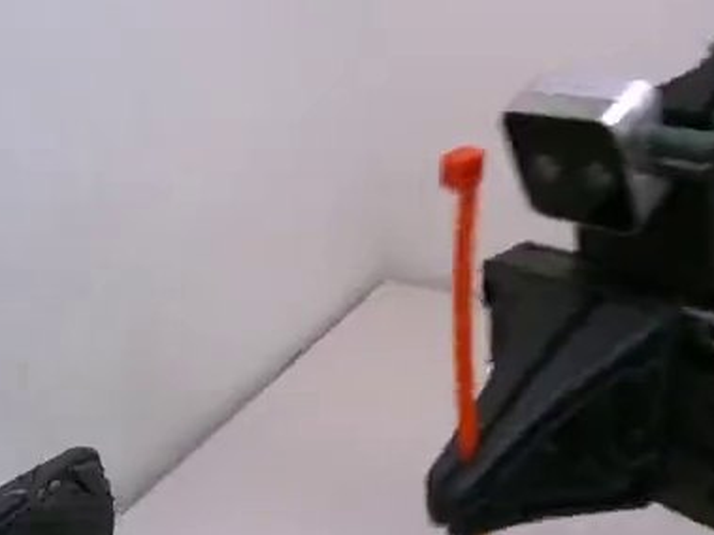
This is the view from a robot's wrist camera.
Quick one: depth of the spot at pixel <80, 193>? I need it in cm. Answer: Roughly 60.4 cm.
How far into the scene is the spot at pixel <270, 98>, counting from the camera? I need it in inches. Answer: Approximately 31.0 in.
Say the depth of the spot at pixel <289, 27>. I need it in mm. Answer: Approximately 786 mm.
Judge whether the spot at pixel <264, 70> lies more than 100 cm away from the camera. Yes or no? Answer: no
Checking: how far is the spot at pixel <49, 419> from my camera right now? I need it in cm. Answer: Maybe 62.9 cm.
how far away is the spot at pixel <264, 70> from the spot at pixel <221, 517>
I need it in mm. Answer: Roughly 431 mm in a straight line.
